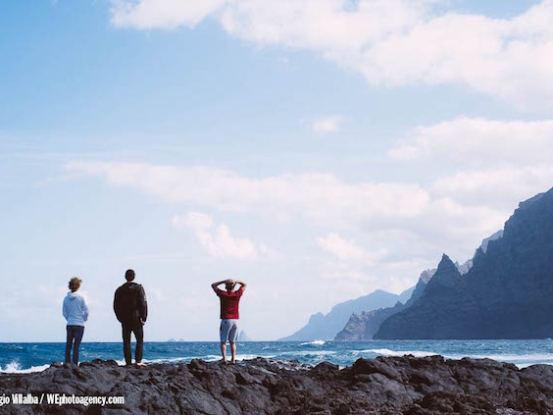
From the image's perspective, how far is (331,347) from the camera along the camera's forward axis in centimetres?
7822

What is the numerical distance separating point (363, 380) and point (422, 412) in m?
2.56

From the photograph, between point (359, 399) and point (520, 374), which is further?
point (520, 374)

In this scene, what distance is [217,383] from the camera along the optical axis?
1067 cm

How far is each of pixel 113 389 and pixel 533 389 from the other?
1113 centimetres

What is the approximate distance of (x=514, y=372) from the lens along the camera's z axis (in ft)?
51.0

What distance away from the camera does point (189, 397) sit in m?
9.68

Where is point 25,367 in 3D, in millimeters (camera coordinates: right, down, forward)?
(-18730, 11964, 42044)

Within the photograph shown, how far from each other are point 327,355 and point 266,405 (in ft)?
114

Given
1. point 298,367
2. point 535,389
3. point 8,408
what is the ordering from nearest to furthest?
point 8,408 < point 535,389 < point 298,367

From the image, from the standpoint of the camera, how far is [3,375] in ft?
37.5

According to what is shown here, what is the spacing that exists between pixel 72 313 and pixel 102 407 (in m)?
3.16

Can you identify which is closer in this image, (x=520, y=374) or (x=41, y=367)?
(x=520, y=374)

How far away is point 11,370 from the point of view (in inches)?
1565

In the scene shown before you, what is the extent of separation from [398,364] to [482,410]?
3.70 m

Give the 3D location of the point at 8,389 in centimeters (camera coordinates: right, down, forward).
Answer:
(-433, 293, 908)

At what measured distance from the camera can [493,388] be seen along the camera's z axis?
14368mm

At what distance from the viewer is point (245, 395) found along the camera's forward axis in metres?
10.8

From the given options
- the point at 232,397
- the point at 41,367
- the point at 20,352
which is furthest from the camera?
the point at 20,352

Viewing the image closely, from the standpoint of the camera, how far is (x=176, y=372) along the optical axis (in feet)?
35.9

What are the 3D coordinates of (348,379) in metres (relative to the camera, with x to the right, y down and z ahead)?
(1.74, 4.14, 13.44)

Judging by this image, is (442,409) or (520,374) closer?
(442,409)

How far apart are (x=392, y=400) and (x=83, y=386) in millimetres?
6778
